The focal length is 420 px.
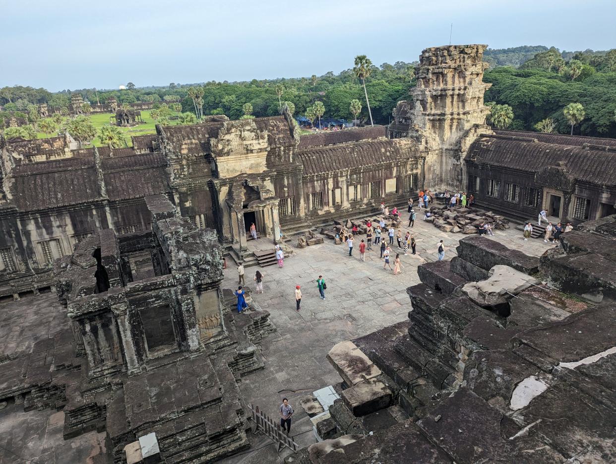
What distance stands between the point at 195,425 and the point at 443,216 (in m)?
21.6

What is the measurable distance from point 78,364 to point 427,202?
941 inches

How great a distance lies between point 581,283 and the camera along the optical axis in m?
6.49

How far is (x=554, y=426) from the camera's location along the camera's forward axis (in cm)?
423

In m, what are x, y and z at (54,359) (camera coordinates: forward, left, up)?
(13.77, 8.26, -4.16)

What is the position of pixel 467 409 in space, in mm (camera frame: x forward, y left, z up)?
(4715, -1787, -1984)

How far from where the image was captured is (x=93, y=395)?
12.0 m

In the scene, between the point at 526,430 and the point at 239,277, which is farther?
the point at 239,277

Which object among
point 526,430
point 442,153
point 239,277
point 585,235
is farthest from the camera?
point 442,153

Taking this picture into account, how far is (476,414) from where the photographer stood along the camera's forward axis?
4.63 metres

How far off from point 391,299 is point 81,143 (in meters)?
57.5

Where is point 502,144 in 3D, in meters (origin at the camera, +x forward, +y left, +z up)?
(27.69, -12.77, 5.76)

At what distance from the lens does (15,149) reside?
38.9 meters

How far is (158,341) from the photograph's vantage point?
523 inches

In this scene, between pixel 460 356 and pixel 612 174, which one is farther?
pixel 612 174

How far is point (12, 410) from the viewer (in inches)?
506

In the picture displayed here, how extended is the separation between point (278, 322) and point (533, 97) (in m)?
53.2

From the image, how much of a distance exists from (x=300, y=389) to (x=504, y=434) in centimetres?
938

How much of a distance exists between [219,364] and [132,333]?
8.90 ft

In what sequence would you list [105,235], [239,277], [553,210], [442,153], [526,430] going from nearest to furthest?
1. [526,430]
2. [105,235]
3. [239,277]
4. [553,210]
5. [442,153]

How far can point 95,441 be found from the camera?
11.5m

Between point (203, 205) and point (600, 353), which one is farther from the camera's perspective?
point (203, 205)

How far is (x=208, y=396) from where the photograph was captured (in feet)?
37.4
